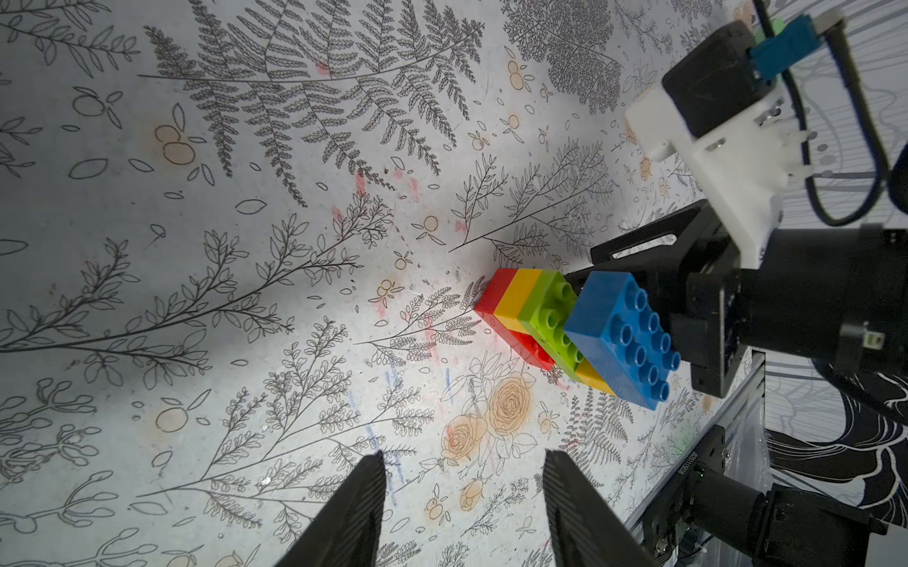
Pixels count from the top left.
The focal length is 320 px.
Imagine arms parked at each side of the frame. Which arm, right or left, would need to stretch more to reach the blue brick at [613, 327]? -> left
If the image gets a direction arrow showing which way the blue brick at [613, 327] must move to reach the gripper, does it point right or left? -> left
